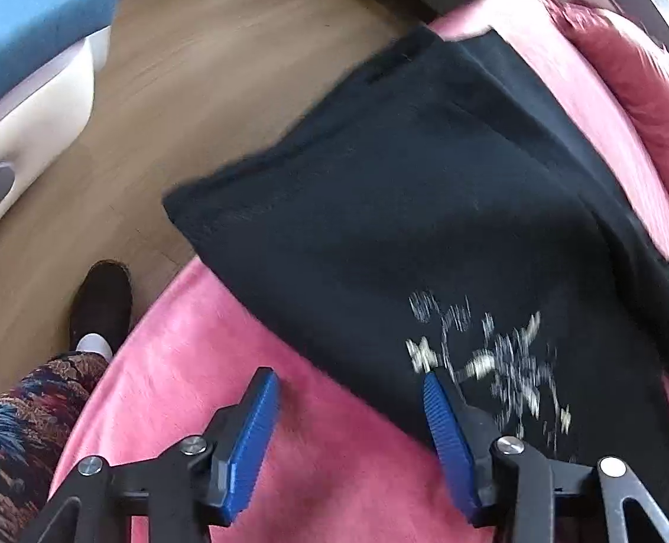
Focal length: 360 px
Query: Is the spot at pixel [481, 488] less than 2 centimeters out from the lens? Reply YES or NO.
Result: NO
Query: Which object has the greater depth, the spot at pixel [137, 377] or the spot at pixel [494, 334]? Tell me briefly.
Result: The spot at pixel [494, 334] sits farther back.
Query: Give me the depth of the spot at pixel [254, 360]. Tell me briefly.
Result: Roughly 13.2 centimeters.
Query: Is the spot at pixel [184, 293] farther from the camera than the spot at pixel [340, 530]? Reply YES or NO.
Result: YES
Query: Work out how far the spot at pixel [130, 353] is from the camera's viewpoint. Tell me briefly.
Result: It's about 12.5 centimeters away.
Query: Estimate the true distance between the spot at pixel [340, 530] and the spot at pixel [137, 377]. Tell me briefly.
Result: It comes to 9.6 centimeters.
